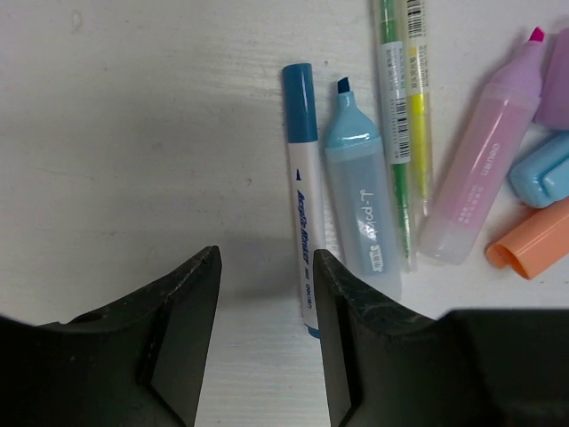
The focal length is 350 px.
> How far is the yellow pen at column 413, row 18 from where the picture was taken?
Roughly 13.8 centimetres
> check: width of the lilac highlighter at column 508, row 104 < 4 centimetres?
Yes
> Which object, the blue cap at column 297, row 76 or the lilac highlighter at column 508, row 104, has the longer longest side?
The lilac highlighter
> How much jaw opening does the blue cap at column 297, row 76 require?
Roughly 1.2 centimetres
